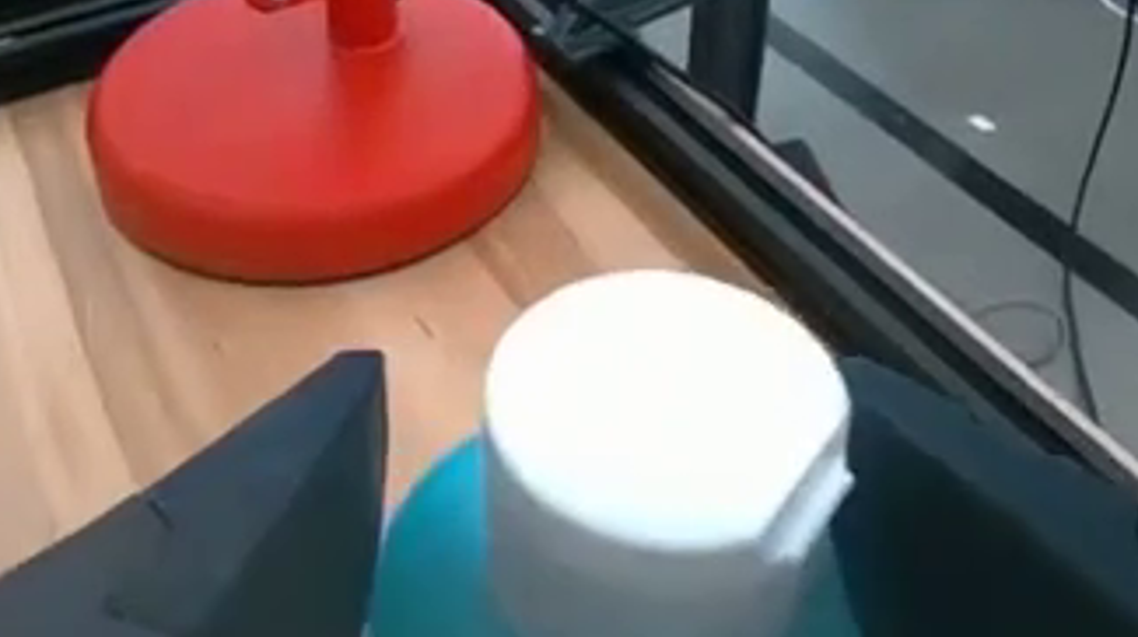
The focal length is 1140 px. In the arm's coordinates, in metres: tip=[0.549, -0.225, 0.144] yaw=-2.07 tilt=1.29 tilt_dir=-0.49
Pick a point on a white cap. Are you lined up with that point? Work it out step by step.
White cap: at (663, 477)
Going straight down, the gripper lands at: (621, 443)
Gap right in the picture ~ 0.000 m
Gap up in the picture ~ -0.021 m
Picture right, in the arm's axes = (cos(yaw), sin(yaw)) = (cos(-2.07), sin(-2.07)) = (-0.479, -0.878)
Picture up, in the arm's axes = (-sin(yaw), cos(yaw)) = (0.878, -0.479)
Move = gap right * picture right + gap up * picture up = 0.000 * (-0.479, -0.878) + (-0.021) * (0.878, -0.479) = (-0.018, 0.010) m
Goal = tip + move = (0.549, -0.225) + (-0.018, 0.010) = (0.531, -0.215) m
Length of the move = sqrt((-0.018)**2 + 0.010**2) = 0.021 m
Lined up (within 0.02 m)? 0.021 >= 0.02, so no
